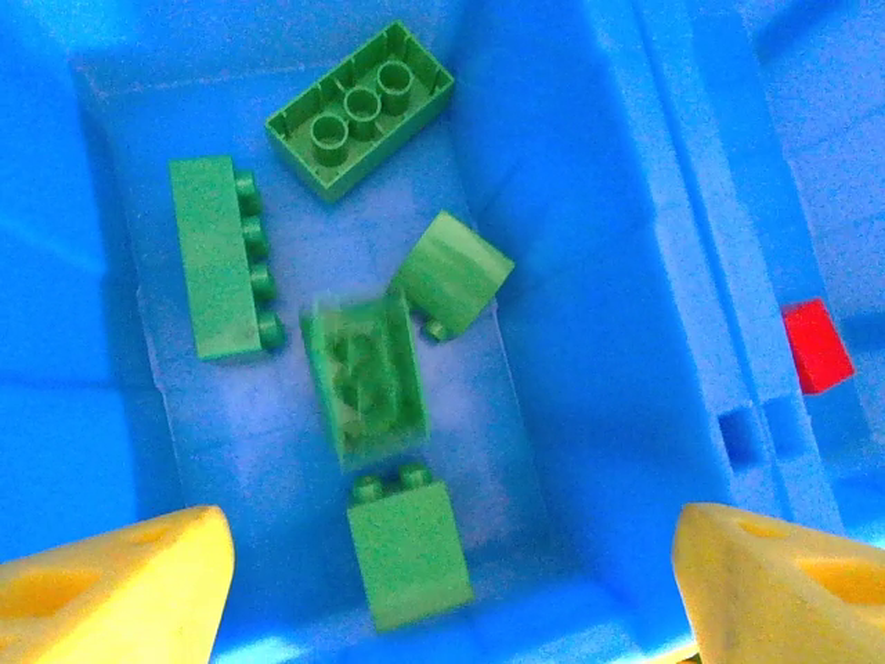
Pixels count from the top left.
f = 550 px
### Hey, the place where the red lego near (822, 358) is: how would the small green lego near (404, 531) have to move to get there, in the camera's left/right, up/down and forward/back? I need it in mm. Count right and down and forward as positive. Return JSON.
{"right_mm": 159, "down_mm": -50, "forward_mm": 43}

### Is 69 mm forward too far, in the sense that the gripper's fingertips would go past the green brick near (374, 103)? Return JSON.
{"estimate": false}

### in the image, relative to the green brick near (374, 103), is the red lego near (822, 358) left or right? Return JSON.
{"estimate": "right"}

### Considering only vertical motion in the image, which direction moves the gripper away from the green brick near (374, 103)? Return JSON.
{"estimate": "down"}

